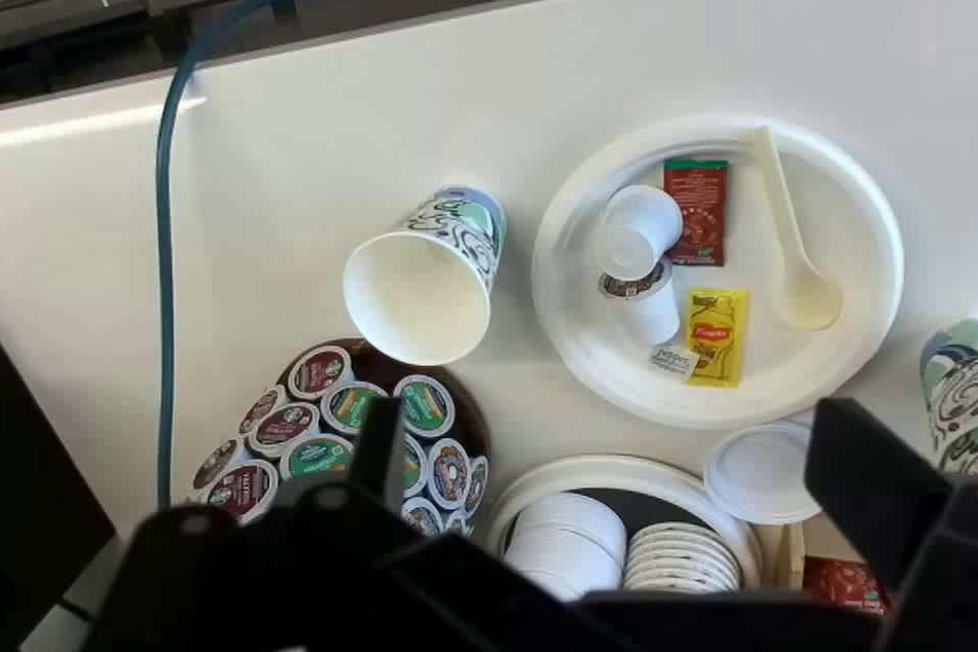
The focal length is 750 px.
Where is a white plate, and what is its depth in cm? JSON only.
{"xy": [799, 363], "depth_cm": 51.2}
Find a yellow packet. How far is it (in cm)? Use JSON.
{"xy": [717, 306], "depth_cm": 50.9}
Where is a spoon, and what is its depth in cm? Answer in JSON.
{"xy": [803, 291], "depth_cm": 48.5}
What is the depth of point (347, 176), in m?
0.53
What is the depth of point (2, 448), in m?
0.73
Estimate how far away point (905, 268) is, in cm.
46.4
